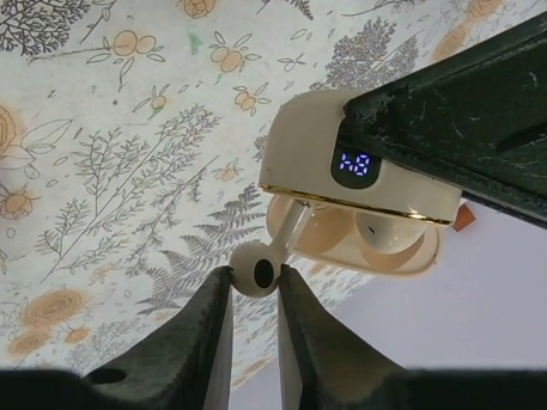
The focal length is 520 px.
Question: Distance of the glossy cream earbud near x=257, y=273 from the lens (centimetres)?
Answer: About 14.0 cm

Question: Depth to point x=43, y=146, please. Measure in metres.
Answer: About 0.243 m

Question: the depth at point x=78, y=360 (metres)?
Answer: About 0.432 m

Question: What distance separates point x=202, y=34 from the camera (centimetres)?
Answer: About 24.5 cm

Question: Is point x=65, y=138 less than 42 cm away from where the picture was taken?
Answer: Yes

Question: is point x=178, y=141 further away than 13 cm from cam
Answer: Yes

